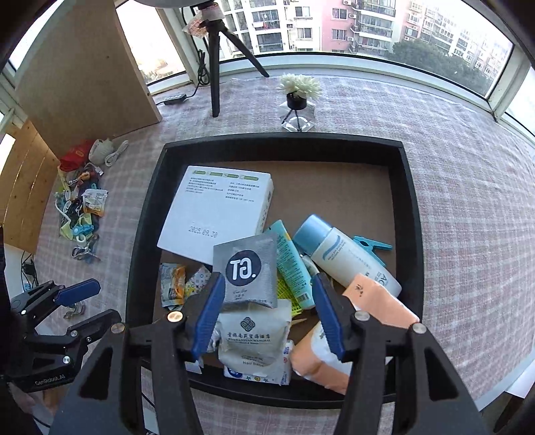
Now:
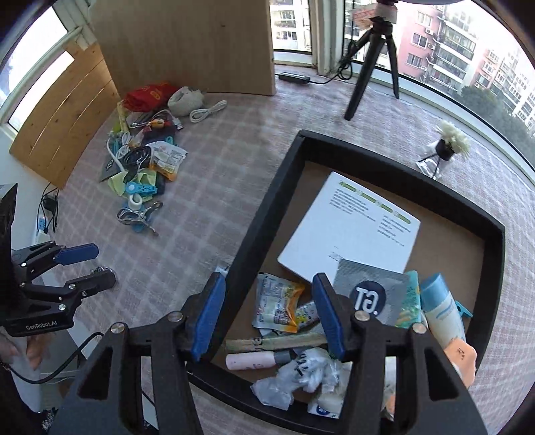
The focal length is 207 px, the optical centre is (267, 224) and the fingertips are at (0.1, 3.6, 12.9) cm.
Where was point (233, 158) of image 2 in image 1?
[135, 184]
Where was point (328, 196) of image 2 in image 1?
[184, 186]
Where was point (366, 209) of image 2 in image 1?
[214, 184]
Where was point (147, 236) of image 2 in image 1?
[94, 263]
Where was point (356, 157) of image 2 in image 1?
[206, 146]
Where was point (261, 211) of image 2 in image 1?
[142, 217]
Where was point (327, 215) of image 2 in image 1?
[185, 201]
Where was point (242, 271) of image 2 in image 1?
[140, 266]
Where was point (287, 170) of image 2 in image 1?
[156, 179]
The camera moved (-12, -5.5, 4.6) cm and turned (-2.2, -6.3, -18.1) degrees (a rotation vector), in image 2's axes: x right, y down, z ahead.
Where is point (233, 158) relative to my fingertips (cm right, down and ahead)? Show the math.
Match in image 1: (135, 184)
Lens distortion: too large to triangulate
Depth: about 28.9 cm
Right of the camera: about -4.9 cm
Down from the camera: about -9.7 cm
Offset = (right, down, depth) - fingertips = (-4.9, -9.7, 28.9) - (0.1, 3.6, 12.9) = (-5.0, -13.3, 16.0) cm
Between the fingers? no
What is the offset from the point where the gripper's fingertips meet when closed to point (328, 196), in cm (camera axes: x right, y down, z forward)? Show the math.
Match in image 1: (184, 186)
Lens distortion: too large to triangulate
Depth: about 20.6 cm
Right of the camera: about 6.3 cm
Down from the camera: about -2.9 cm
Offset = (right, down, depth) - fingertips = (6.3, -2.9, 20.6) - (0.1, 3.6, 12.9) = (6.2, -6.5, 7.7) cm
Between the fingers? no
